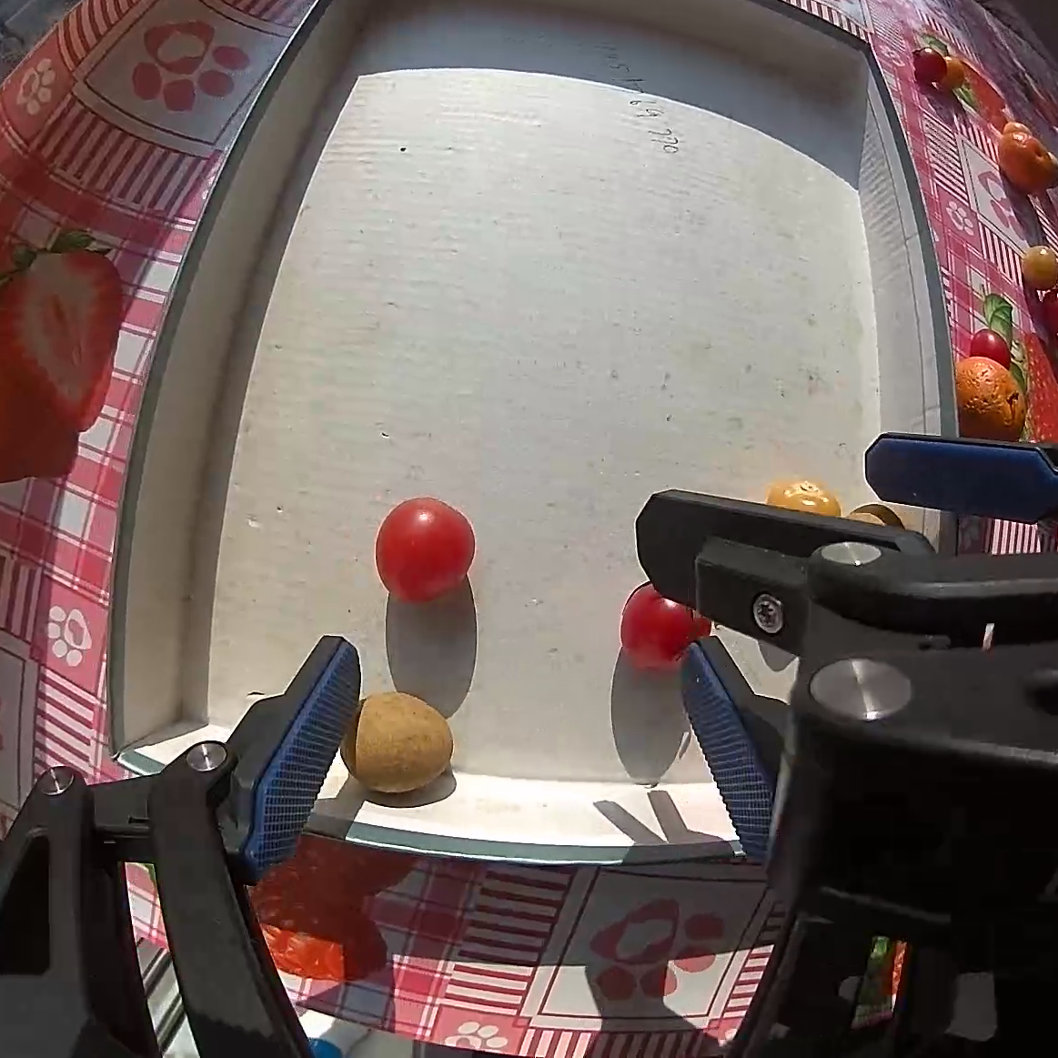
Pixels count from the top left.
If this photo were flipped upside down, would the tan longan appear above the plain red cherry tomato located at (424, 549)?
yes
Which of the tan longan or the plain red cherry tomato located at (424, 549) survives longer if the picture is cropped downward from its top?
the tan longan
